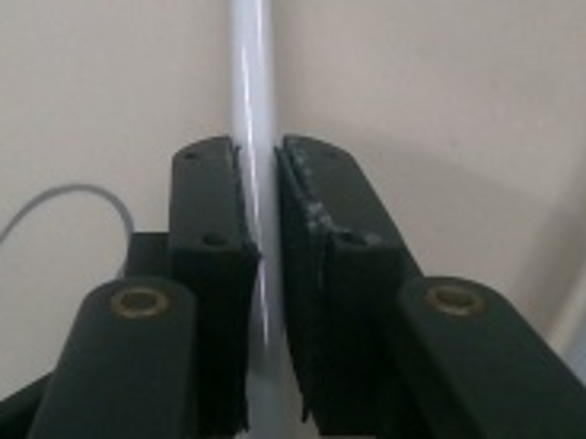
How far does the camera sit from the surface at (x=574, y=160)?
Approximately 10.1 cm.
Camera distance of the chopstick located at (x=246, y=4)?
I'd estimate 11.5 cm.
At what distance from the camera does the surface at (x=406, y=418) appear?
It's roughly 7.6 cm from the lens.
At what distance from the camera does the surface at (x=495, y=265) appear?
Roughly 9.9 cm.
